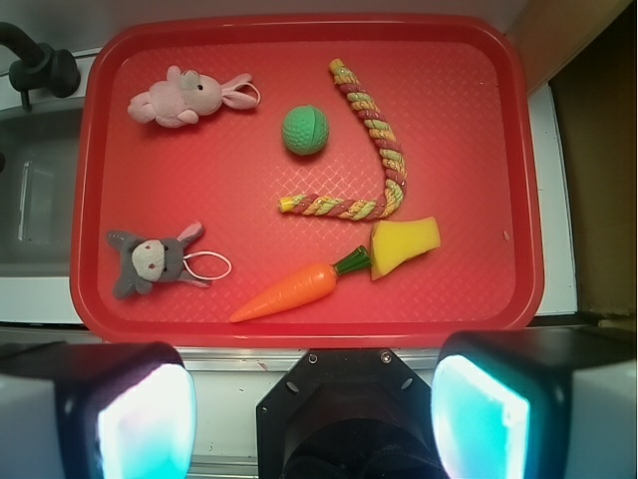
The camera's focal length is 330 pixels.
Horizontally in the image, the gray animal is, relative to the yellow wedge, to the left.
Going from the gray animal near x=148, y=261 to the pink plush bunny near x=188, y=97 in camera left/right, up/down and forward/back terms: 2.1cm to the right, 14.8cm up and 3.1cm forward.
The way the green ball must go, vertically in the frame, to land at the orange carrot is down.
